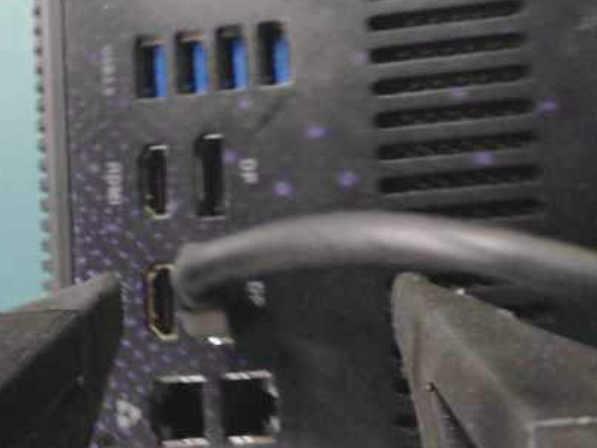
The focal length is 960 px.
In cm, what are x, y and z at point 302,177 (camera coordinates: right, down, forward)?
(0.1, -0.9, 17.9)

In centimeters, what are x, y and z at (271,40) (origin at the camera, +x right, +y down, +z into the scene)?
(-0.5, -3.5, 18.6)

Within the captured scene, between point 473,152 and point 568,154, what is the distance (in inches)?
0.64

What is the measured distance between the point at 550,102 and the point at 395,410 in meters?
0.062

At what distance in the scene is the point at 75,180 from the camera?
0.620 feet

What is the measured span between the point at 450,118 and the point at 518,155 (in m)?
0.014

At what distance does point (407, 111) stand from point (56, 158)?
69 mm

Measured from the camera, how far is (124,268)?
0.610 ft

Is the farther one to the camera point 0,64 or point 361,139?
point 0,64

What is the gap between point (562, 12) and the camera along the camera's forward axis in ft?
0.568

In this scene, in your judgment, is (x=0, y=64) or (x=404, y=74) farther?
(x=0, y=64)

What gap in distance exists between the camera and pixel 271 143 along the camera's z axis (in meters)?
0.181

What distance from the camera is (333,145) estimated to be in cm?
17.9

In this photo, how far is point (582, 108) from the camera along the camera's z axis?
17.1 cm

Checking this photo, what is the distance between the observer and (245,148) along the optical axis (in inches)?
7.18

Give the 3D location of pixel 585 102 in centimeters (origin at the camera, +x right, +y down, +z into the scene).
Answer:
(5.0, -2.1, 17.1)

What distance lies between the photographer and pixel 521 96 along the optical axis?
174mm

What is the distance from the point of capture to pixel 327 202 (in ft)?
0.583

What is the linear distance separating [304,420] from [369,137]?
0.054m
